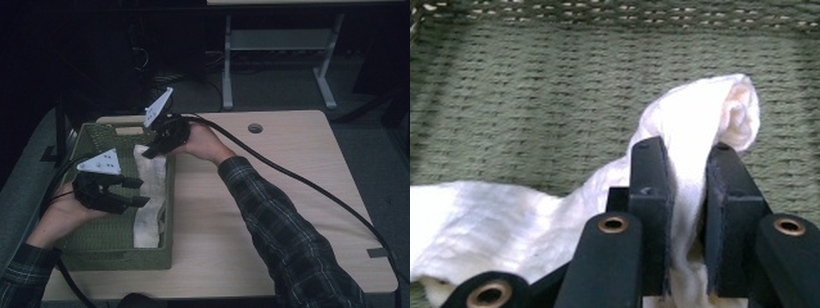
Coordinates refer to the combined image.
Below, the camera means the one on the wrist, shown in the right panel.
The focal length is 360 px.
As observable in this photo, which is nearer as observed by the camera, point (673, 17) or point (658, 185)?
point (658, 185)

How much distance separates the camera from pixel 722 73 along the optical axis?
0.30 meters

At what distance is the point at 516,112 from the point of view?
0.29 metres

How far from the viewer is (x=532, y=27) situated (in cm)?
32.8

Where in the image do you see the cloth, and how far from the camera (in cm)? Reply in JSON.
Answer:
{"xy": [541, 223], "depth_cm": 22.4}

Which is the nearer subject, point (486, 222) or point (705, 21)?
point (486, 222)

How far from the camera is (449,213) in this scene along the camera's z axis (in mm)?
231

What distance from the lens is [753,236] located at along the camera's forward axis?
7.3 centimetres

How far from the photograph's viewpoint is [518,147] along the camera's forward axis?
27.7 cm

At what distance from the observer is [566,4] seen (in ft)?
1.01

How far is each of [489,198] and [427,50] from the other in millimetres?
167

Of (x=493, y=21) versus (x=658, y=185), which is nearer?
(x=658, y=185)

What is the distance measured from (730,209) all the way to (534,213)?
174 mm

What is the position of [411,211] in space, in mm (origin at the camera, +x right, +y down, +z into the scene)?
(-125, 35, 235)

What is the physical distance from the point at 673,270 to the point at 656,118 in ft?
0.13

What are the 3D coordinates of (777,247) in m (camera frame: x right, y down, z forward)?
(0.028, 0.016, 0.061)

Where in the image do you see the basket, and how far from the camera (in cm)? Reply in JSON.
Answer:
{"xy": [641, 32], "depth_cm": 32.4}

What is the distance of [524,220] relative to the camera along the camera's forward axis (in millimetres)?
225

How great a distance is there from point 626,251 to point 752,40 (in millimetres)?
305
